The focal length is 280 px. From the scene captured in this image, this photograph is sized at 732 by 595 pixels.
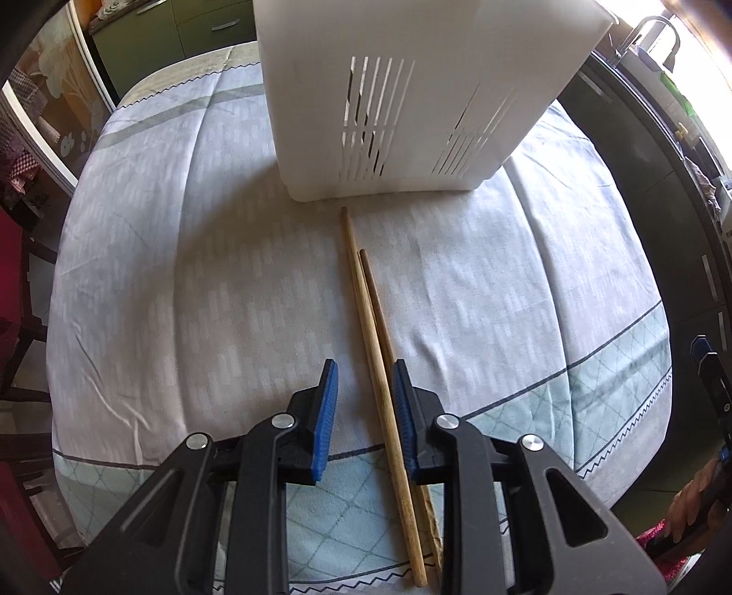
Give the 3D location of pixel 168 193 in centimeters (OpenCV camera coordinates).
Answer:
(-13.7, -7.5, 15.3)

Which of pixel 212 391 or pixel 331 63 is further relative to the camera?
pixel 212 391

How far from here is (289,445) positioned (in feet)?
0.24

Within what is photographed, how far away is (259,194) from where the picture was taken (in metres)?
0.16

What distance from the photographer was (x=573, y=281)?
174mm

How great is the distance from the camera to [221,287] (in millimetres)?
142

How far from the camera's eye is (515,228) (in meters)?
0.18

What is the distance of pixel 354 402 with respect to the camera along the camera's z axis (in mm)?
135

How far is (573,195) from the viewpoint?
204 mm

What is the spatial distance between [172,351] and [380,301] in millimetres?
120

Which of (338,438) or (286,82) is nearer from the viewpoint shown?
(286,82)

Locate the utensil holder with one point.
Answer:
[411,100]

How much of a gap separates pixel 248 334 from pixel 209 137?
16.0 centimetres

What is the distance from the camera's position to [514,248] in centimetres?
17.3

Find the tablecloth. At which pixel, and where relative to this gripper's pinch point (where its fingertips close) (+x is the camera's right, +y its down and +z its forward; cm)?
(182, 274), offset (-10.6, -5.0, 1.0)

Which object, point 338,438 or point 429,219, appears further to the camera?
point 429,219

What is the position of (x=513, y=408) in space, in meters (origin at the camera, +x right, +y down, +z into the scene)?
(0.091, 0.065, 0.144)

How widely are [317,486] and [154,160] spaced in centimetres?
25.5

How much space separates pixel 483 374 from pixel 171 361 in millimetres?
176
